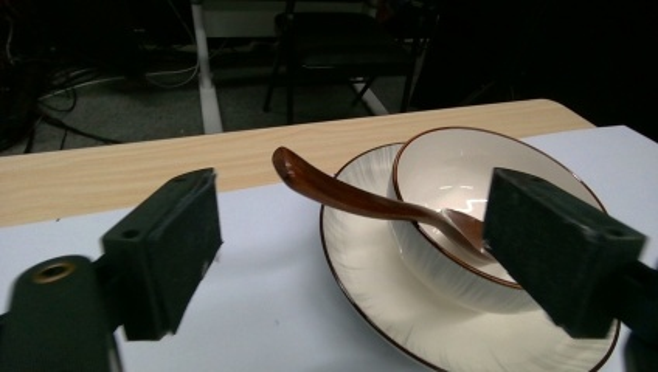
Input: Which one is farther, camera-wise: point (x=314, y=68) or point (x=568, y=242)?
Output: Point (x=314, y=68).
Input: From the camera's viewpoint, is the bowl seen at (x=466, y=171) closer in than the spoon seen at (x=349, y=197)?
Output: No.
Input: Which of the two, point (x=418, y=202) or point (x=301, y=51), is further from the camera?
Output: Point (x=301, y=51).
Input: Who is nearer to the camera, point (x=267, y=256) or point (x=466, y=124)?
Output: Point (x=267, y=256).
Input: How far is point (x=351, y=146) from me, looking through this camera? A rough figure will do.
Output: 35 cm.
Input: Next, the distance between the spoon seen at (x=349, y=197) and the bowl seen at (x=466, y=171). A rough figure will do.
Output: 13 cm.
